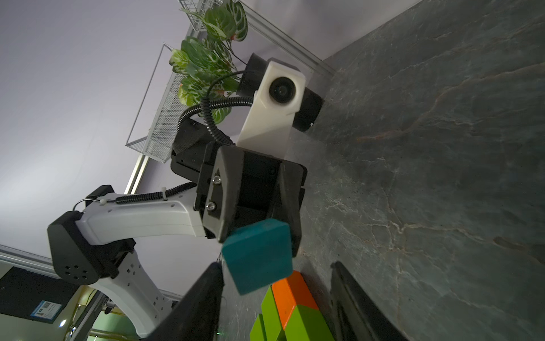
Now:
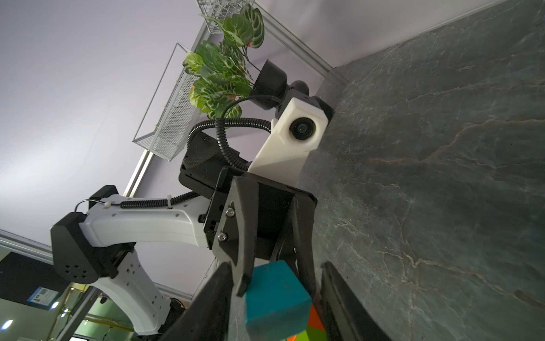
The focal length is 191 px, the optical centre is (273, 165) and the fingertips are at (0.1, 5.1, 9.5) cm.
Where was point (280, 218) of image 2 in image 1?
[270, 189]
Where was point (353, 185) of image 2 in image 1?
[342, 166]
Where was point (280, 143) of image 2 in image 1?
[262, 107]
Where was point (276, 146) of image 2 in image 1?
[259, 113]
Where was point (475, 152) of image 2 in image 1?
[453, 113]
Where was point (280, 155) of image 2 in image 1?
[264, 124]
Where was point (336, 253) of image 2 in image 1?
[328, 234]
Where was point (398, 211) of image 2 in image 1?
[384, 183]
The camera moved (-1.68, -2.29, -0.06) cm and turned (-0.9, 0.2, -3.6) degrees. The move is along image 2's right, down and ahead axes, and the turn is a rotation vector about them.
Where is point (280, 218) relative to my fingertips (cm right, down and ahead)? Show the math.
Same point in image 1: (270, 189)
Lens distortion: small, but non-square pixels can throw off triangulation
Depth ≈ 17.2 cm
Right of the camera ≈ 0.6 cm
Down from the camera ≈ 4.4 cm
From the fingertips = (right, down, depth) − fingertips = (0.6, 4.4, 17.2) − (0.1, 5.1, 9.5) = (0.5, -0.7, 7.7) cm
Between the fingers? no
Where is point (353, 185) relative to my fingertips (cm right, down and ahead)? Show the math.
Same point in image 1: (342, 166)
Lens distortion: small, but non-square pixels can throw off triangulation
Depth ≈ 26.9 cm
Right of the camera ≈ 11.2 cm
Down from the camera ≈ 2.6 cm
From the fingertips = (right, down, depth) − fingertips = (11.2, 2.6, 26.9) − (0.1, 5.1, 9.5) = (11.1, -2.5, 17.4) cm
Between the fingers? no
